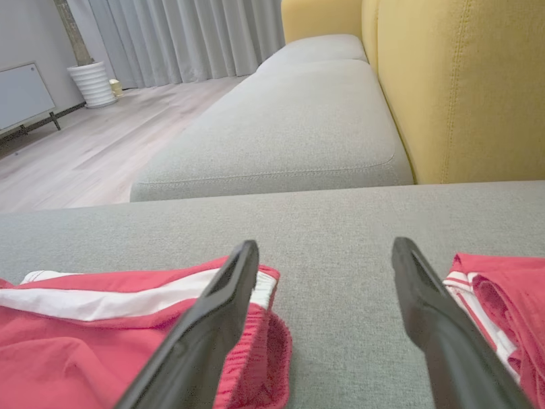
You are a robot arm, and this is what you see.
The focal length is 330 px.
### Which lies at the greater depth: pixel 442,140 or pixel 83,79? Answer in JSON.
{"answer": "pixel 83,79"}

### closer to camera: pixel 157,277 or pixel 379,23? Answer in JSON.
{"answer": "pixel 157,277"}

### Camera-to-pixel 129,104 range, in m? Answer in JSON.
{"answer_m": 3.32}

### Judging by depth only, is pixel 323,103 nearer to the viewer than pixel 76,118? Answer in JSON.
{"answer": true}

